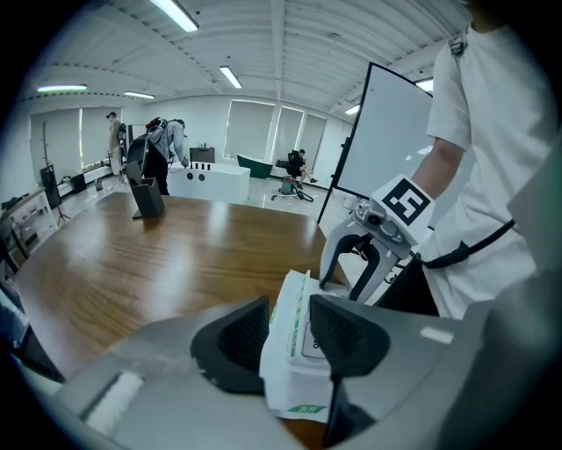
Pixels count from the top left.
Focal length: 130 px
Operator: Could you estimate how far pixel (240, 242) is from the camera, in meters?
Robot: About 0.31 meters from the camera.
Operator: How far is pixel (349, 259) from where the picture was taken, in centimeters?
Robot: Its depth is about 181 centimeters.
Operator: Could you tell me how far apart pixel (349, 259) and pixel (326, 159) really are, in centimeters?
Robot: About 381 centimeters, straight-line.
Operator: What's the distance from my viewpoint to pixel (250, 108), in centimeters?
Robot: Depth: 334 centimeters.
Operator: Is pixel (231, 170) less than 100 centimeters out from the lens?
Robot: no
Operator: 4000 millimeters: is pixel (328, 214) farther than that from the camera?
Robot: no
